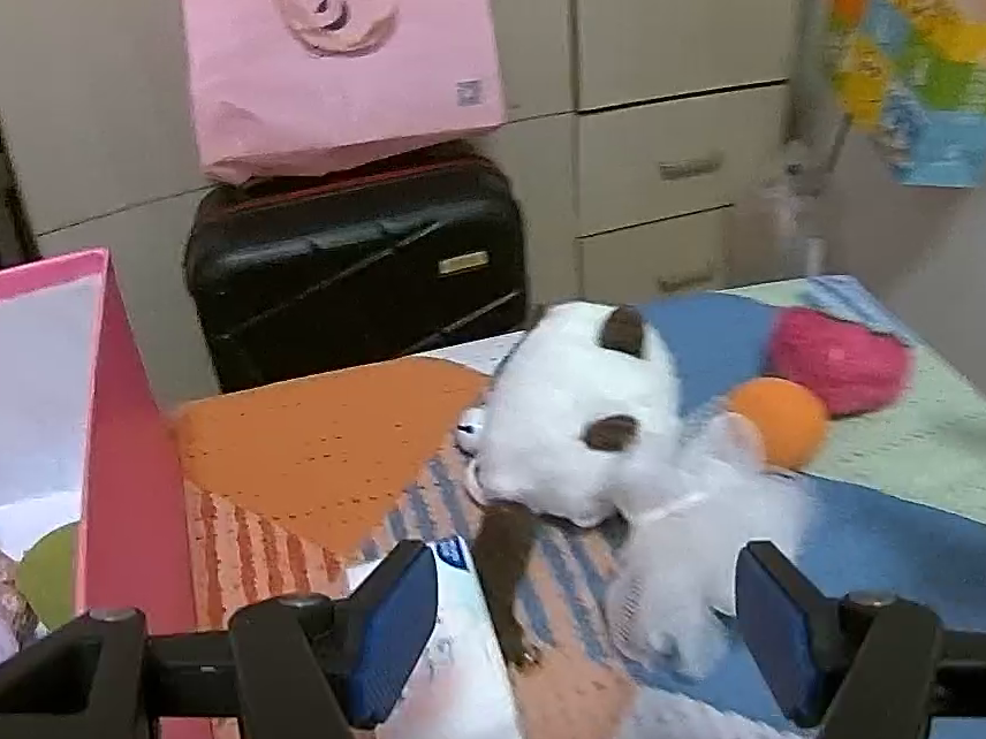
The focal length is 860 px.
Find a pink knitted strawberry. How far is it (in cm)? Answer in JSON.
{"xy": [839, 357], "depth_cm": 35.2}
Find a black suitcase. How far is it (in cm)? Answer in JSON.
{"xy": [355, 269], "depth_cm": 82.0}
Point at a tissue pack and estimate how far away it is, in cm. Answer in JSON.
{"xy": [452, 684], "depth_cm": 23.0}
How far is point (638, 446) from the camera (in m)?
0.28
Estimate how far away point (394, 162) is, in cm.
89.2
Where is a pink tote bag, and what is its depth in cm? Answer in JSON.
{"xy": [336, 29], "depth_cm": 78.6}
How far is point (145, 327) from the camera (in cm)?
98.4
